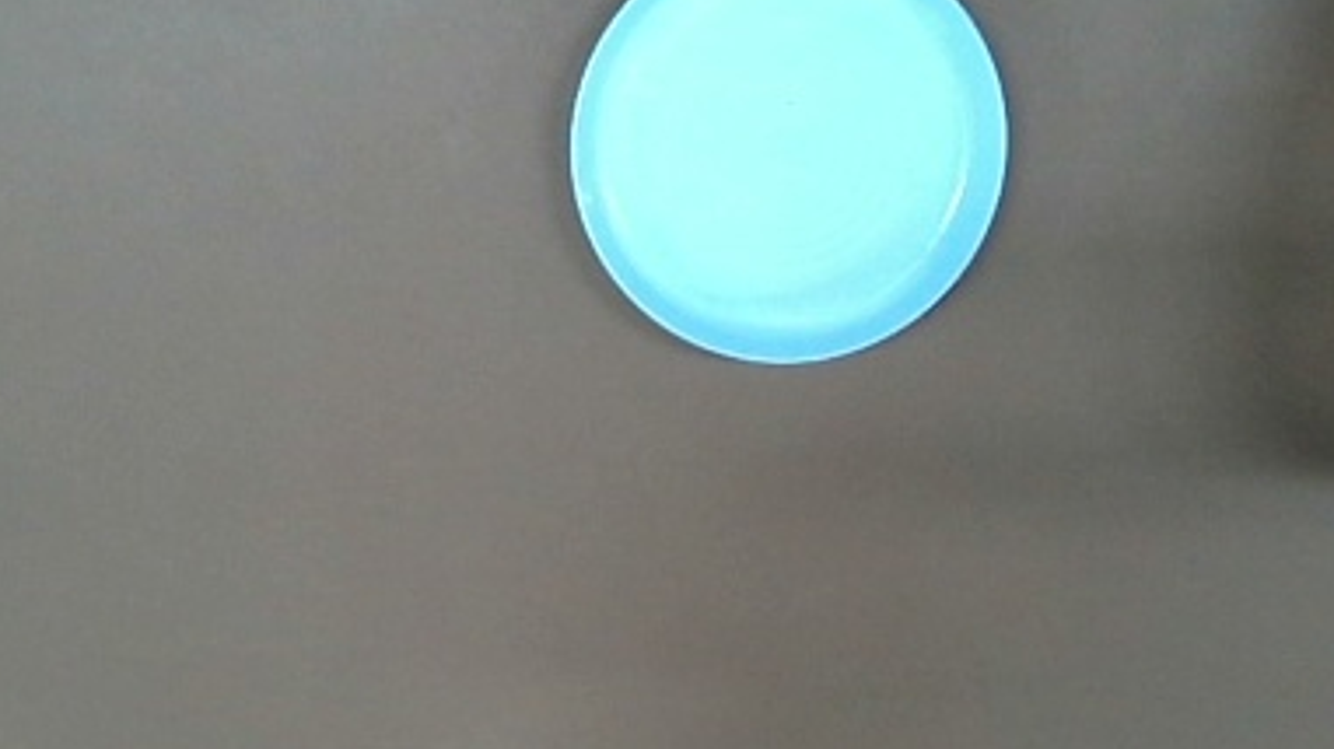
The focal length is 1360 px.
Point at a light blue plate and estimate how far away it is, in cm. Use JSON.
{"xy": [786, 117], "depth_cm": 59.1}
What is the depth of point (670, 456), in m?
0.634
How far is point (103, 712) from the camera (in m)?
0.681
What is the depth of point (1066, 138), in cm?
59.2
